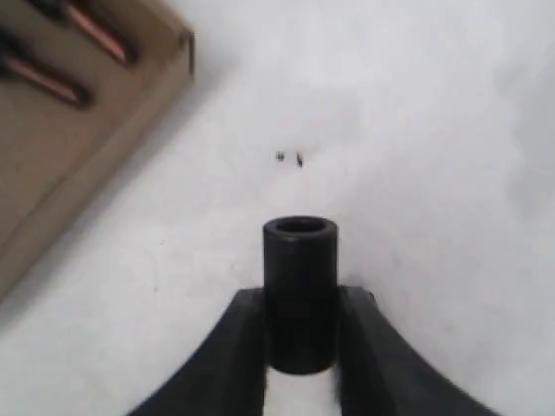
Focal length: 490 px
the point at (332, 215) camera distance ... 9.7 inches
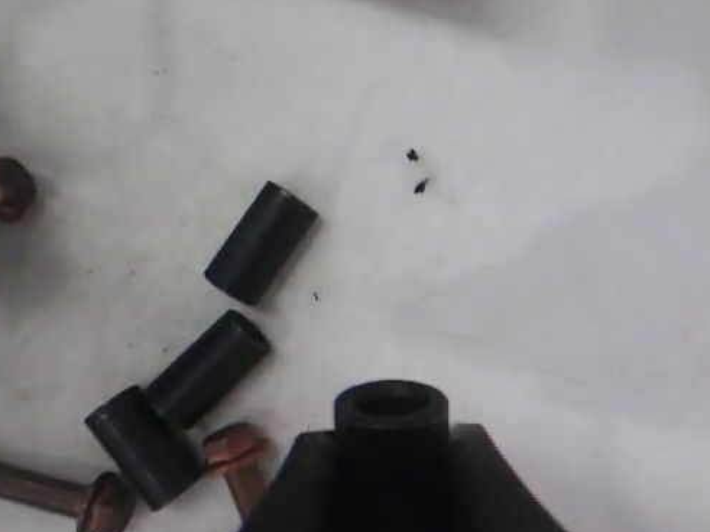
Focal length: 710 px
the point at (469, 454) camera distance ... 4.0 inches
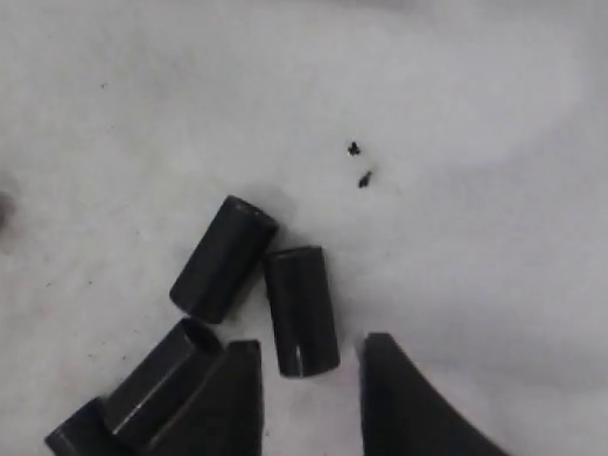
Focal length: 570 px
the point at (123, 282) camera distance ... 6.8 inches
